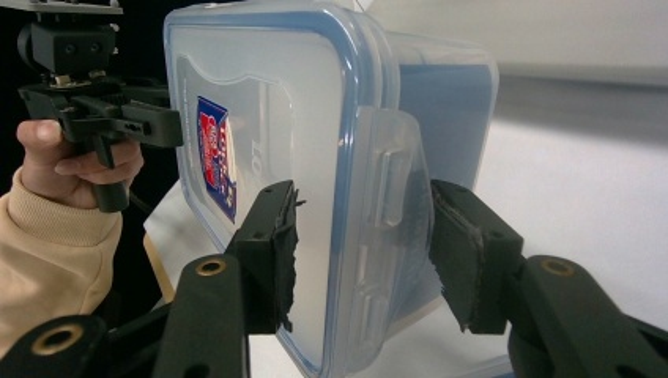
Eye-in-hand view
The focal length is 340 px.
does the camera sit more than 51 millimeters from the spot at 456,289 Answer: yes
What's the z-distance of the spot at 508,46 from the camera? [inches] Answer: 9.6 inches
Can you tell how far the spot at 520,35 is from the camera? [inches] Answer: 9.6 inches
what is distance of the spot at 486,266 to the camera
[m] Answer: 0.070 meters
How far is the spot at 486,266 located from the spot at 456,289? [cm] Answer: 1.3 centimeters
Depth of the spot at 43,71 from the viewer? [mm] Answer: 247 millimeters
